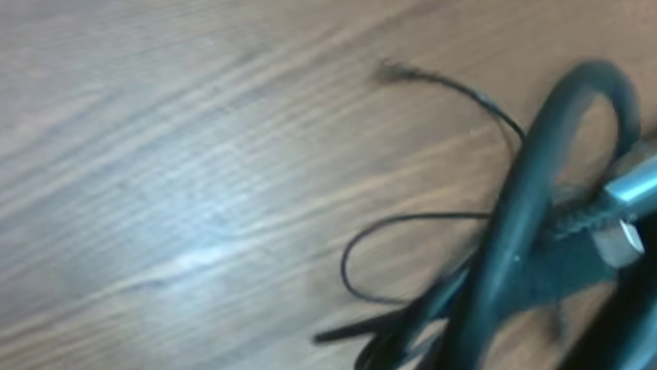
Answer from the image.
Figure out whether the spot at pixel 497,86 or the spot at pixel 57,123 is nearer the camera. Reply in plain English.
Answer: The nearer to the camera, of the spot at pixel 57,123 and the spot at pixel 497,86, is the spot at pixel 57,123.
what depth is the spot at pixel 243,72 at
Report lengths in centimeters. Reply in plain English.
Answer: Relative to the camera, the spot at pixel 243,72 sits at a depth of 44 centimetres.
I'd like the distance from the camera to the spot at pixel 73,216. Report lengths in centimeters. Reply in plain English.
Answer: From the lens, the spot at pixel 73,216 is about 39 centimetres away.
30 centimetres — is the spot at pixel 178,48 closer than that to the camera?
Answer: No
Has the spot at pixel 72,274 got more than 60 centimetres of space between it and the camera?
Answer: No
If I'm looking through this camera, how far away is the spot at pixel 312,305, in centimeters? Reply in plain English.
Answer: The distance between the lens and the spot at pixel 312,305 is 42 centimetres.
